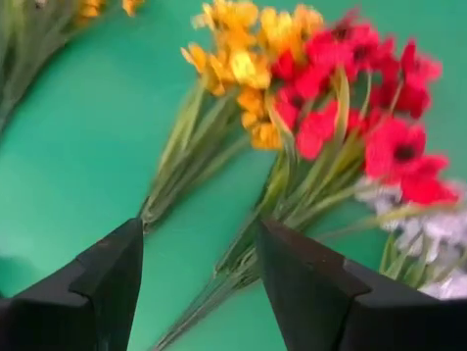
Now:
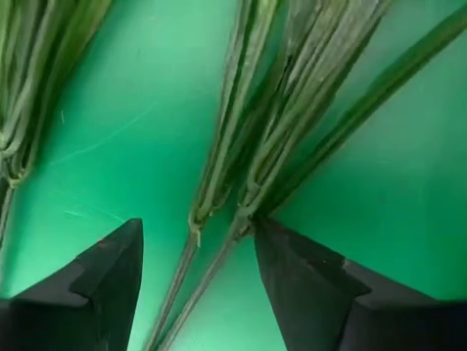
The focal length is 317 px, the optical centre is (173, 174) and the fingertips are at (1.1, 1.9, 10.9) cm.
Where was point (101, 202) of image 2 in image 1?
[176, 254]
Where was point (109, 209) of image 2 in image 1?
[177, 258]
